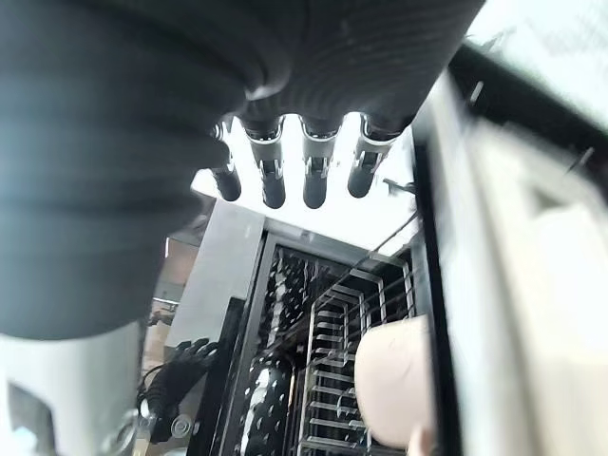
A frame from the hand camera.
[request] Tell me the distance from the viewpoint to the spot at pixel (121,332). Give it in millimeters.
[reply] It's about 74 millimeters away.
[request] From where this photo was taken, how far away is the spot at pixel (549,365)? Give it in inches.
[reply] That's 4.1 inches.
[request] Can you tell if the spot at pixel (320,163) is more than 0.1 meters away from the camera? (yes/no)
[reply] Yes.
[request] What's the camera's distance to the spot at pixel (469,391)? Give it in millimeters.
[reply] About 96 millimeters.
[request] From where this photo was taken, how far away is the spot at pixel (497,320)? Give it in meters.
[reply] Estimated at 0.105 meters.
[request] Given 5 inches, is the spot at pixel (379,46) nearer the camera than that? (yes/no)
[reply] Yes.
